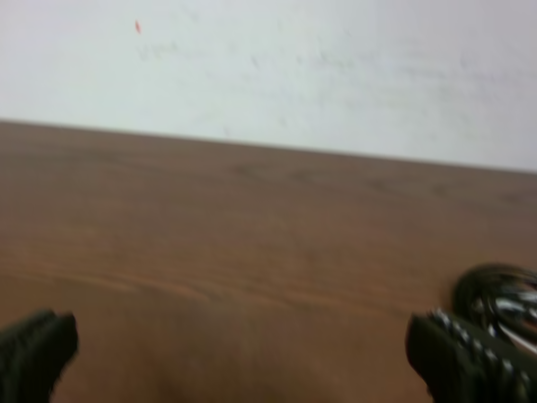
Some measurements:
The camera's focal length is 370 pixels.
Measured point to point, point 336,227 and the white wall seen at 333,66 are 264 mm apart.
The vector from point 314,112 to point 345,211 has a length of 201 mm.
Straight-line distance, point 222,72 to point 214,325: 400 mm.
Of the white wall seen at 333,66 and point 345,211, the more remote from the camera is the white wall seen at 333,66.
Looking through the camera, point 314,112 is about 591 mm away.
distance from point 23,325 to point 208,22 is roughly 533 mm
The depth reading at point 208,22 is 523 mm.
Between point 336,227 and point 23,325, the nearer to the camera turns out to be point 23,325.
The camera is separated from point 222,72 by 559 mm.
